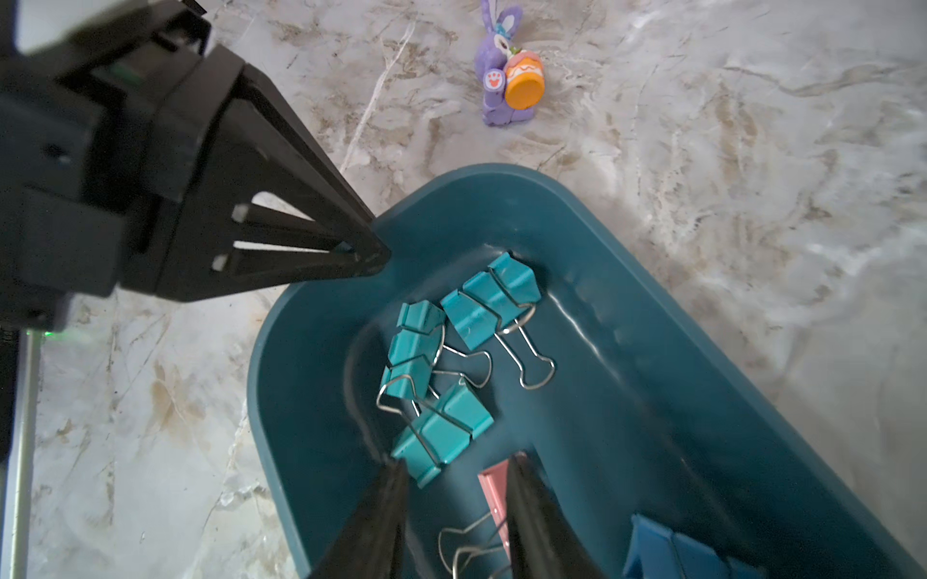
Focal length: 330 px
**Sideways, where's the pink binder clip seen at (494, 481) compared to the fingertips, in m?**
Estimate: 0.017 m right.

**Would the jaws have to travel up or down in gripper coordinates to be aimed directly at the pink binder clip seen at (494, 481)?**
To aim directly at the pink binder clip seen at (494, 481), the end effector must shift, in its own frame, down.

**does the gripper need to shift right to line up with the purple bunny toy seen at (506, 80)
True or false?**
true

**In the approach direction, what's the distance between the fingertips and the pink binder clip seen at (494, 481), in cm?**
3.9 cm from the fingertips.

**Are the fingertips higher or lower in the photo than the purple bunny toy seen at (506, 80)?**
In the photo, the fingertips appear lower than the purple bunny toy seen at (506, 80).

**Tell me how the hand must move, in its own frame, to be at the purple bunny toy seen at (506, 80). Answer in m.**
Shift 0.030 m right, 0.106 m up and 0.178 m forward.

